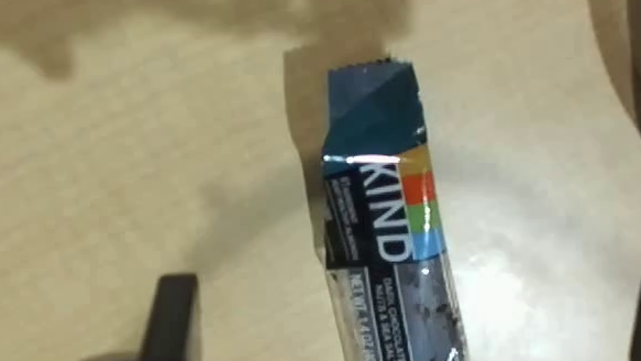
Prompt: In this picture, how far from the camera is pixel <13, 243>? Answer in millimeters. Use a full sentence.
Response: The camera is separated from pixel <13, 243> by 265 mm.

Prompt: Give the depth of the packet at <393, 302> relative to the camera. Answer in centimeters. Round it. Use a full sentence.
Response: From the lens, the packet at <393, 302> is about 26 cm away.

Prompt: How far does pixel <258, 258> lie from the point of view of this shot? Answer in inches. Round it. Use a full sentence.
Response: The range from the camera to pixel <258, 258> is 11 in.

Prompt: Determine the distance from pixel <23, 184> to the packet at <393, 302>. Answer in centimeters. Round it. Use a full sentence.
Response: The direct distance between pixel <23, 184> and the packet at <393, 302> works out to 13 cm.

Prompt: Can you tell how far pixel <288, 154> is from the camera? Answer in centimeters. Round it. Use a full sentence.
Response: The estimated depth of pixel <288, 154> from the camera is 27 cm.

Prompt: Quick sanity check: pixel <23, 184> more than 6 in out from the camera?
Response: yes

